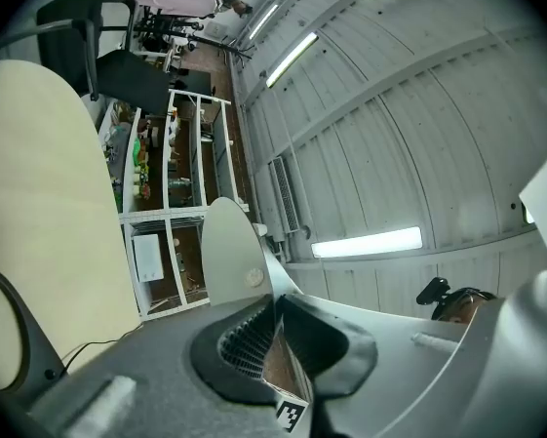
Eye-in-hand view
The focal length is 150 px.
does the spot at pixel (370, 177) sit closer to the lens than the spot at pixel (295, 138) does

yes

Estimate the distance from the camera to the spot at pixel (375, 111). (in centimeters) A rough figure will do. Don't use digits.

one hundred thirty-two centimetres

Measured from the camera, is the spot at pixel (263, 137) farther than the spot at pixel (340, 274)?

yes

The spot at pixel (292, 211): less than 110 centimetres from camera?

no

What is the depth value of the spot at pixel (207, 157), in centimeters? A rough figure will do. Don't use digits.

two hundred forty-one centimetres

